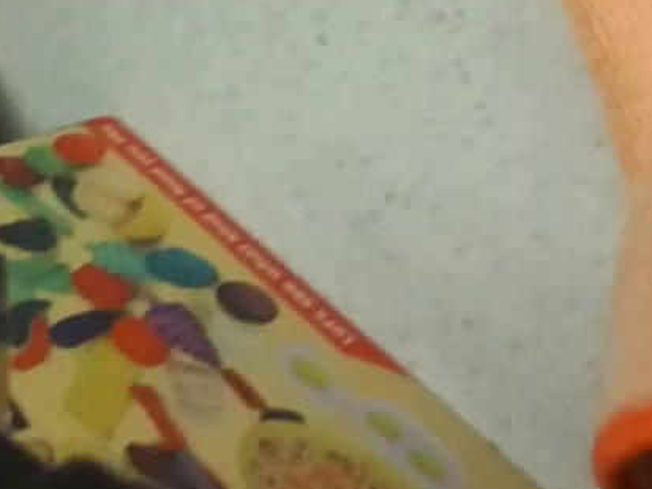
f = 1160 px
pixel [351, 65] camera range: 278 mm.
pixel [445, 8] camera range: 256 mm.
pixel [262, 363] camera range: 280 mm.
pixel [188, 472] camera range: 246 mm.
